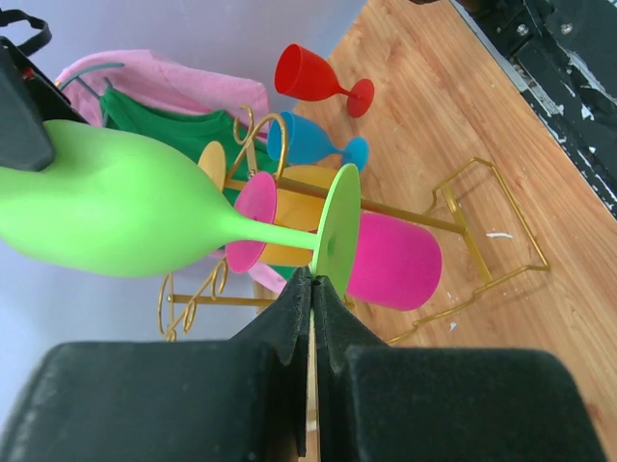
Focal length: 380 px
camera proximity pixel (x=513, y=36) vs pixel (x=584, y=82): pixel (x=584, y=82)
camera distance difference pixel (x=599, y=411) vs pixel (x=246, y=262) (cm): 11.0
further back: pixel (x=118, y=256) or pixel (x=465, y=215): pixel (x=465, y=215)
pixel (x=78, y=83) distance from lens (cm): 56.4
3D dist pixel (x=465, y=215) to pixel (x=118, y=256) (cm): 45.4
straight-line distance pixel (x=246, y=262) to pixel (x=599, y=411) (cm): 38.2
